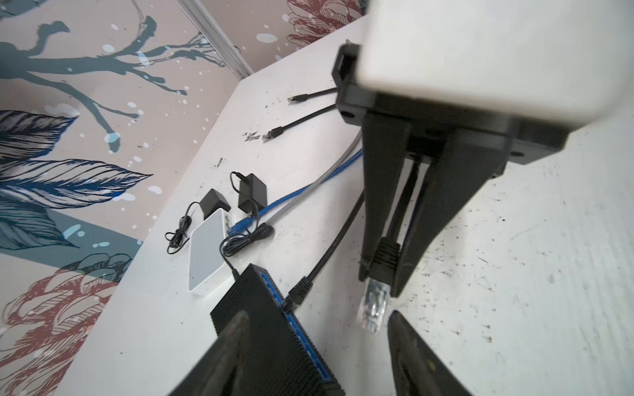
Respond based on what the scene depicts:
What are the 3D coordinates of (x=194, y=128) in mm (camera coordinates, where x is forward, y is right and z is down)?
(639, -347, -173)

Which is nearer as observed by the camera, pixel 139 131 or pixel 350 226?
pixel 350 226

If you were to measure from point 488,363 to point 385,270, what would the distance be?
0.10m

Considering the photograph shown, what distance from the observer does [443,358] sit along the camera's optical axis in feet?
0.49

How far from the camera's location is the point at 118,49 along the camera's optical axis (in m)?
0.51

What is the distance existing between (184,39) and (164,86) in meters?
0.15

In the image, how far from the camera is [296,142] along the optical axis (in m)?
0.37

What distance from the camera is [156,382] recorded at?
266 millimetres

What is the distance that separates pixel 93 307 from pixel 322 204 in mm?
526

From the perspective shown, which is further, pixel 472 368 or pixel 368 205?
pixel 472 368

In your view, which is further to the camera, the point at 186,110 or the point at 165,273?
the point at 186,110

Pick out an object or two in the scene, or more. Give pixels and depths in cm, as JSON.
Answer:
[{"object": "plug", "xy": [373, 306], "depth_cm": 10.7}]

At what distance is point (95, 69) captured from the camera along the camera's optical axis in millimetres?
476

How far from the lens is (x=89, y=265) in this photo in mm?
448

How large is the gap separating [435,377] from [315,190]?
23.9cm

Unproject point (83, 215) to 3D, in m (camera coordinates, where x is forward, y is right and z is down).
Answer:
(0.446, -0.468, 0.042)

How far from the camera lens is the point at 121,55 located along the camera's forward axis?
0.51 m

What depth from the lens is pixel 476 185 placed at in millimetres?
86
